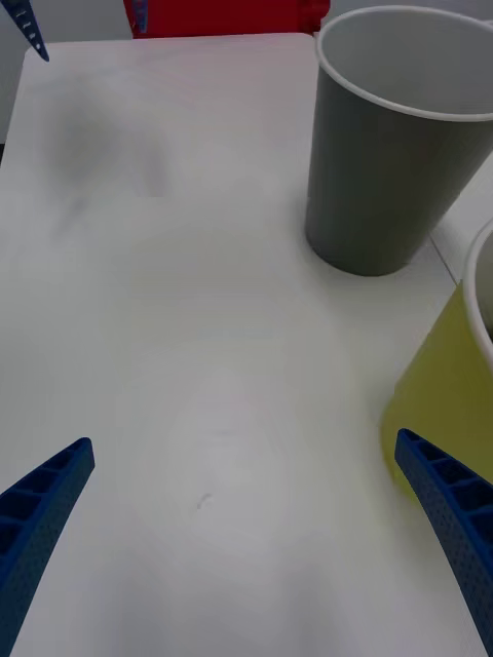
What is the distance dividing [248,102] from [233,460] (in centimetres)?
63.2

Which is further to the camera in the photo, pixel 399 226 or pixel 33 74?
pixel 33 74

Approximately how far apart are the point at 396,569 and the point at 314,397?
0.171 meters

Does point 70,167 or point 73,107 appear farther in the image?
point 73,107

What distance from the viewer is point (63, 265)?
505mm

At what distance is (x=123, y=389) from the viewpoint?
1.385 feet

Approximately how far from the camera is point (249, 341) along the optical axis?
0.463 metres

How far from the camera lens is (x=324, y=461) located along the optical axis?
0.397 m

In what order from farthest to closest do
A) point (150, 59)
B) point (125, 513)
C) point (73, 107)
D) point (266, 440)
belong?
1. point (150, 59)
2. point (73, 107)
3. point (266, 440)
4. point (125, 513)

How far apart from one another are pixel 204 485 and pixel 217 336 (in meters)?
0.164

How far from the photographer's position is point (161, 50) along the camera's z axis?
80.5 centimetres

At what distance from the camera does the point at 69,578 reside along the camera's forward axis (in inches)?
13.02

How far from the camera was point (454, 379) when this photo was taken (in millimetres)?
251

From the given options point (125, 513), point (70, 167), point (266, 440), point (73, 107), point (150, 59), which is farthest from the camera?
point (150, 59)

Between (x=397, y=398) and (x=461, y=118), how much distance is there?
0.236 meters

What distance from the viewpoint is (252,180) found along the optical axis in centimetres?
61.2

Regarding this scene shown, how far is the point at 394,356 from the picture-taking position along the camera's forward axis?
463 millimetres

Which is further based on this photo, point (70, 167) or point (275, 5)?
point (275, 5)

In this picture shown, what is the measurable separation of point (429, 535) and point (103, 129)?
716mm

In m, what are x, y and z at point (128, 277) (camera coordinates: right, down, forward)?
(-0.140, -0.067, 0.500)

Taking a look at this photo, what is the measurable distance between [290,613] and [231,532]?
3.07 inches

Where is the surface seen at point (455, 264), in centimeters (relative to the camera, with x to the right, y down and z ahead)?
(28.9, -9.1, 54.3)

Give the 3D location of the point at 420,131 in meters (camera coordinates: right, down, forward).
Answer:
(0.146, -0.164, 0.327)
